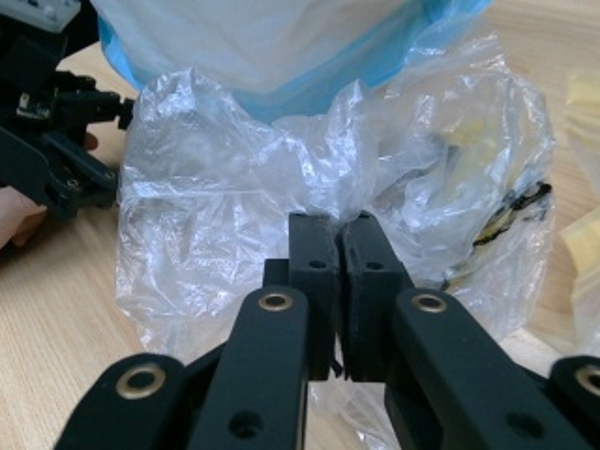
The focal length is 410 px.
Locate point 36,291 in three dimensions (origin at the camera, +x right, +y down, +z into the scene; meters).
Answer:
(-0.162, 0.041, 0.248)

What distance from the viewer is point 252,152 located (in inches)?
5.14

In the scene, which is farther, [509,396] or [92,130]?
[92,130]

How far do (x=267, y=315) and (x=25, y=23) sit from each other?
0.212 m

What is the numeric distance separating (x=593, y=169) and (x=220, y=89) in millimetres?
161

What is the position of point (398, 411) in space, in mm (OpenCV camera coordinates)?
(17, 33, 72)

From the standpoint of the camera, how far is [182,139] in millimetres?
136

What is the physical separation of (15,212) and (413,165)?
222 mm

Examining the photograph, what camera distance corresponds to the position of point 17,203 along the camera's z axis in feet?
0.748

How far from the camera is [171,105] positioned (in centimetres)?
13.5

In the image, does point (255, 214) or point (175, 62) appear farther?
point (175, 62)

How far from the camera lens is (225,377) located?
5.5 centimetres

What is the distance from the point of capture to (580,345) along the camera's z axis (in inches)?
6.91

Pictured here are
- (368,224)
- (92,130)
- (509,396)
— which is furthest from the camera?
(92,130)

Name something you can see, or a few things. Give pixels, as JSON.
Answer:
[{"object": "crumpled clear plastic bag", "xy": [209, 188]}]

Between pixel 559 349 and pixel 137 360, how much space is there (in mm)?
182

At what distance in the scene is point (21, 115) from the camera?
0.212 m

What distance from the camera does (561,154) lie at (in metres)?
0.247
